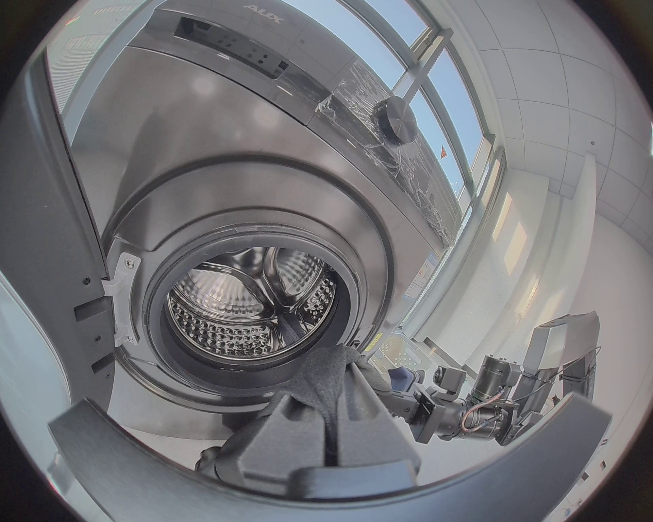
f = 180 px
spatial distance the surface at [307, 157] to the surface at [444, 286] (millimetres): 2251
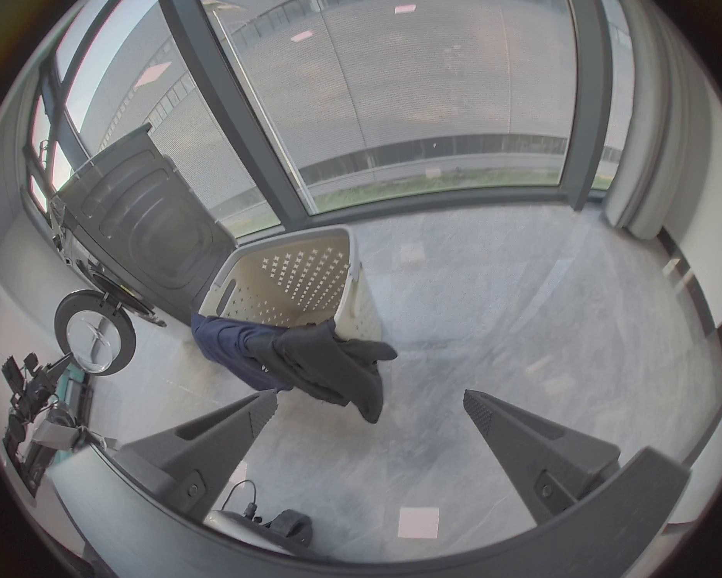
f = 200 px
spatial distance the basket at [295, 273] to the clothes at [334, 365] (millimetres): 352
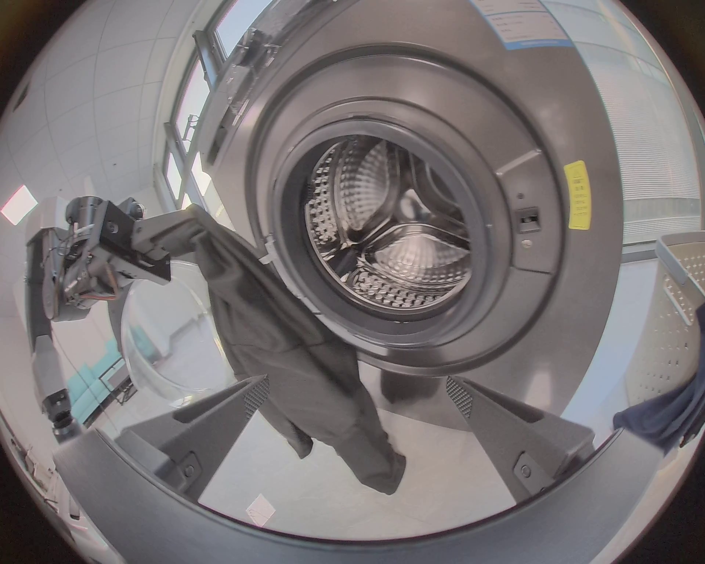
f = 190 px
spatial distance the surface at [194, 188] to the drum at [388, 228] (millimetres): 2906
